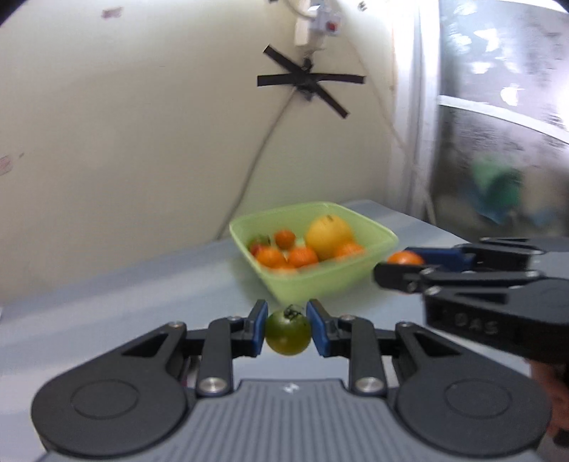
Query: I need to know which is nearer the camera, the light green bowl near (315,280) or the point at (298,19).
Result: light green bowl near (315,280)
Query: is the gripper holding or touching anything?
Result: a small round green thing
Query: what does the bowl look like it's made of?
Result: it looks like it's made of plastic.
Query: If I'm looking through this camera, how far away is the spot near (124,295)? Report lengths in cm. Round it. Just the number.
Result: 30
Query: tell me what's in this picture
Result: a black gripper has a small round green item between its fingertips, with a light green bowl of orange and yellow fruit-like things on a pale surface behind it, near a light wall.
